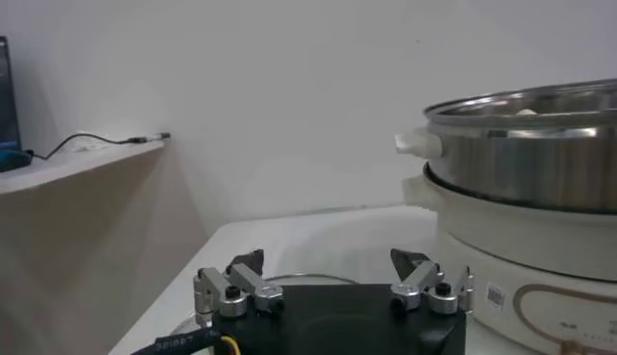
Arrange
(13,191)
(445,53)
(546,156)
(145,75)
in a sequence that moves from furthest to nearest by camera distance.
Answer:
(145,75)
(445,53)
(13,191)
(546,156)

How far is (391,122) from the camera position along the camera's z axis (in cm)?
64.4

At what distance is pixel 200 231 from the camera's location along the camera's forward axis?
0.761 m

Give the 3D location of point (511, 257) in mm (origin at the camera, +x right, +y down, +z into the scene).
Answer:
(177, 68, 278)

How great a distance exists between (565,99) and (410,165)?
289 millimetres

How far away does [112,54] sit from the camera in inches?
26.70

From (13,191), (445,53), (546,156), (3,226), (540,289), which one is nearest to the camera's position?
(546,156)

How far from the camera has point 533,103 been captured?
43.2 centimetres

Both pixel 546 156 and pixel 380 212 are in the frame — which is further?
pixel 380 212

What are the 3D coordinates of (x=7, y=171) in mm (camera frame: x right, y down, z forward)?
(-469, -14, 484)

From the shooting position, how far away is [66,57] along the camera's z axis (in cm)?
69.3

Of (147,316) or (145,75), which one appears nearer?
(147,316)

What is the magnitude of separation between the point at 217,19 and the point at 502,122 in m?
0.584

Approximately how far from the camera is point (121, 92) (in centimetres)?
69.7

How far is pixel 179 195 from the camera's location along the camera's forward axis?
74.3cm

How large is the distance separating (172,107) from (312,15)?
35.6 cm

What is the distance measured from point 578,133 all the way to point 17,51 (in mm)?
1003

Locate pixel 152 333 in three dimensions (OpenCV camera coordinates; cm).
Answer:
(-19.9, 19.1, 39.4)

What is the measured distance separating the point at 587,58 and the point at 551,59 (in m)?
0.061

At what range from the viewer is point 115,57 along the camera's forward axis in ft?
2.228

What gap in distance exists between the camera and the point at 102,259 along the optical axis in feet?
2.673

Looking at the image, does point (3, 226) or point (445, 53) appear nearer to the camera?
point (445, 53)

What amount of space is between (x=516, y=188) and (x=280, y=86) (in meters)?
0.502
